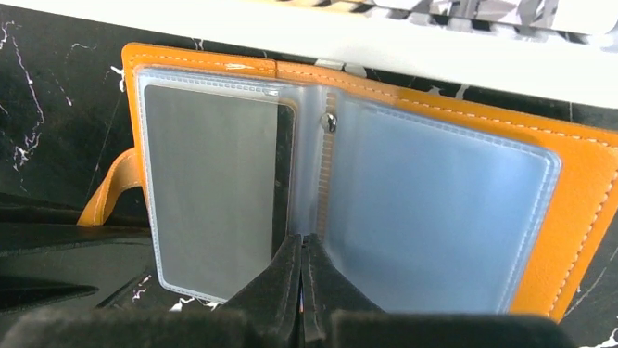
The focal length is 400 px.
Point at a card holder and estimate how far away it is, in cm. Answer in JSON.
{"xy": [432, 192], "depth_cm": 12.3}
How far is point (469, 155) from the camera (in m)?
0.12
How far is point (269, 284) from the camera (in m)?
0.10
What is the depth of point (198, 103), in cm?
13.1
